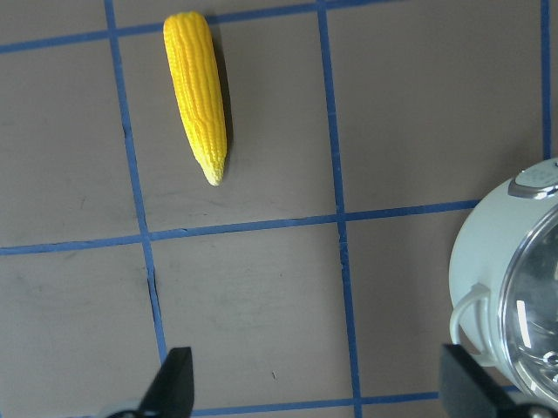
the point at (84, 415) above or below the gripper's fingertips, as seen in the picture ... below
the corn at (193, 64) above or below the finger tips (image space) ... above
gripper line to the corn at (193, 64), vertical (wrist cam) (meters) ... up: 0.177
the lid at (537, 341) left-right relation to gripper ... right
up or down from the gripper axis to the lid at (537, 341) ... down
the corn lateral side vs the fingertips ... left
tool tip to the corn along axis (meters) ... 0.263
